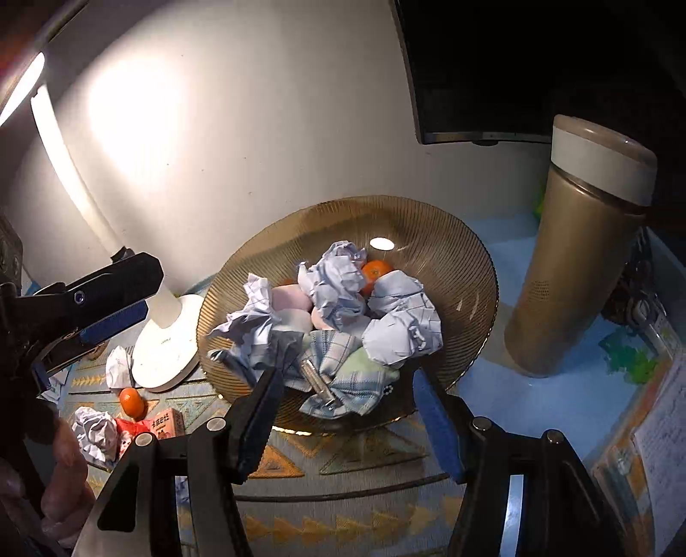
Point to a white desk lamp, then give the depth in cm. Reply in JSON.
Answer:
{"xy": [167, 343], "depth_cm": 29.8}

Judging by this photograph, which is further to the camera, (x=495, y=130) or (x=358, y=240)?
(x=358, y=240)

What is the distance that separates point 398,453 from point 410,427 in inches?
0.93

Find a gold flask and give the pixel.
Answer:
(579, 266)

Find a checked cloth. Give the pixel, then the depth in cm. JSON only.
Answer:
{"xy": [343, 377], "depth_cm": 19.4}

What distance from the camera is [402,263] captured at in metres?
0.284

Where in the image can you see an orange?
(377, 271)

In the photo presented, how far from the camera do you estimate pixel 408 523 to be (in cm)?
14.2

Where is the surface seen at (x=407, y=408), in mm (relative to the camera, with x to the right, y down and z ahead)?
(36, 61, 145)

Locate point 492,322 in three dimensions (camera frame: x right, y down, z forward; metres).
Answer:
(0.096, 0.012, 0.155)

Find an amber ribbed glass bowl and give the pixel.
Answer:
(463, 257)

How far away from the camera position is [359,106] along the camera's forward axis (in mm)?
227

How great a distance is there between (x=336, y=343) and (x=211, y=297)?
14.1 cm

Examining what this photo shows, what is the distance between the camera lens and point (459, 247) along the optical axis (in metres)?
0.230

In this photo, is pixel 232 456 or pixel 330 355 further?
pixel 330 355

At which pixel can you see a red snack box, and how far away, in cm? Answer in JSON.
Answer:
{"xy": [167, 424], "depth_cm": 21.2}

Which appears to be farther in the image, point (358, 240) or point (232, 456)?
point (358, 240)

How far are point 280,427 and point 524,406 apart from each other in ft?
0.637

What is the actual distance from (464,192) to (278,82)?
26.9 centimetres

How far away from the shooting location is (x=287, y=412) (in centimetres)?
18.2

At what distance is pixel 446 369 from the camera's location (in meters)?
0.166

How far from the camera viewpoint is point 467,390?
202 millimetres

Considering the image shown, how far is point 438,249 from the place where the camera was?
0.252 metres
